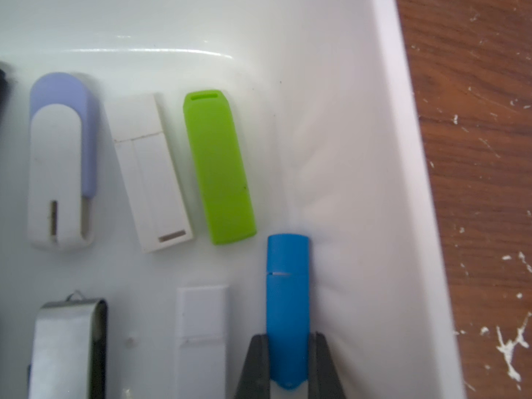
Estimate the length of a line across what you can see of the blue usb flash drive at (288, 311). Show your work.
Physical size ~ 1.5 cm
Opposite edges: (266, 311), (309, 311)
Size in pixels = 309 - 266 = 43 px
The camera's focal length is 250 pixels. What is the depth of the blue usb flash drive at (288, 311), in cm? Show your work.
Distance from the camera = focal length * physical size / size in pixels = 250 * 1.5 / 43 = 8.7 cm
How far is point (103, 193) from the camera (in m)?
0.09
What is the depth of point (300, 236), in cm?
9.1
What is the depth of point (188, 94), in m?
0.10
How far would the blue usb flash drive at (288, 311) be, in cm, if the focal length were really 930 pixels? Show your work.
Distance from the camera = focal length * physical size / size in pixels = 930 * 1.5 / 43 = 32.4 cm
